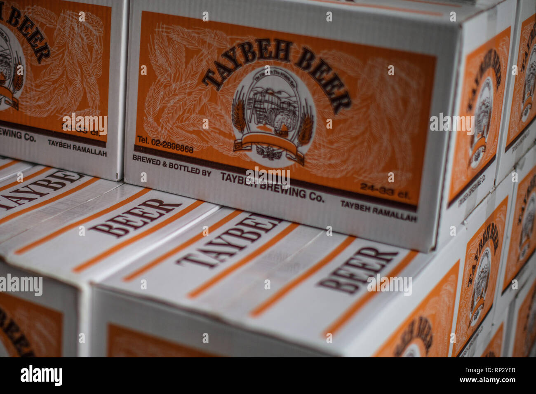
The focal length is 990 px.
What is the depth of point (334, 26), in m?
1.110
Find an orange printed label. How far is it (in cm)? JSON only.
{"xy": [284, 105], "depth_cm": 115.1}
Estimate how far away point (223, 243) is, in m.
1.128
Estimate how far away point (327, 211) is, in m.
1.165
